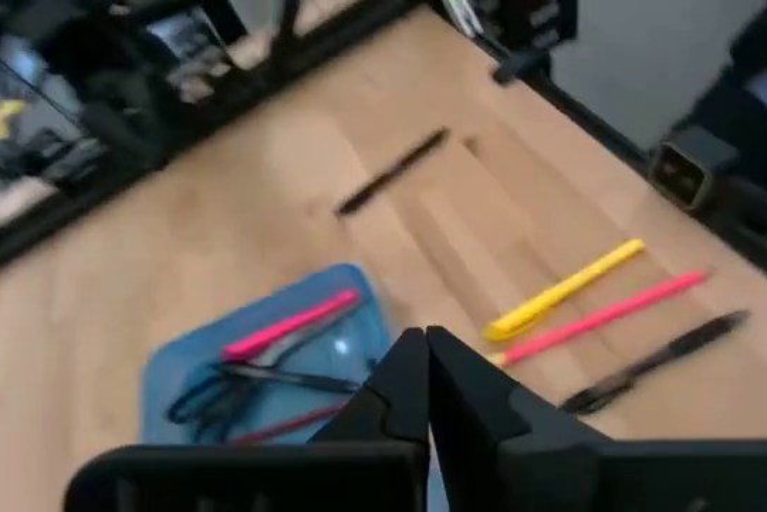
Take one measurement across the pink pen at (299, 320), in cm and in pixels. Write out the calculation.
Actual size ≈ 13.2 cm
Edges: (227, 359), (357, 290)
Apparent size = √((357 - 227)² + (359 - 290)²) = 147 px
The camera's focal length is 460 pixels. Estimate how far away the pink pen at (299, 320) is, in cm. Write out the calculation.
Depth = focal length × actual size / apparent size = 460 × 13.2 / 147 = 41.3 cm
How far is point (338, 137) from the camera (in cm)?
53.4
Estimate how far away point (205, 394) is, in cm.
39.7
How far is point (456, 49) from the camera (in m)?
0.545
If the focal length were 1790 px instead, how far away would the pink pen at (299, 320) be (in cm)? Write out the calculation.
Depth = focal length × actual size / apparent size = 1790 × 13.2 / 147 = 160.7 cm
